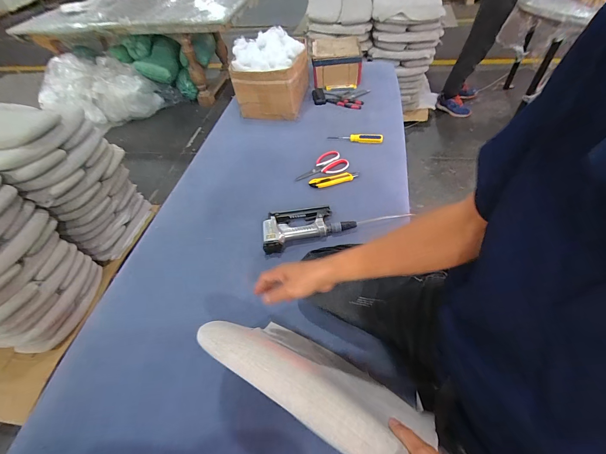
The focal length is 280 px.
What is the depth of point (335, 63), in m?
1.171
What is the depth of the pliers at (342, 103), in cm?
117.6
